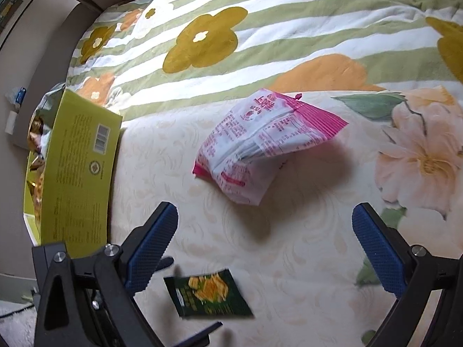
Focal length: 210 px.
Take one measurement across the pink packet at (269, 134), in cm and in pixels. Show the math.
Real span ≈ 9.8 cm
Endpoints: (215, 183), (305, 102)
Span in the image = √((305 − 215)² + (183 − 102)²) = 121 px
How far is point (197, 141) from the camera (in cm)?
23.0
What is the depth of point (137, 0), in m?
0.968
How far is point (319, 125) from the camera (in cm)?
15.6
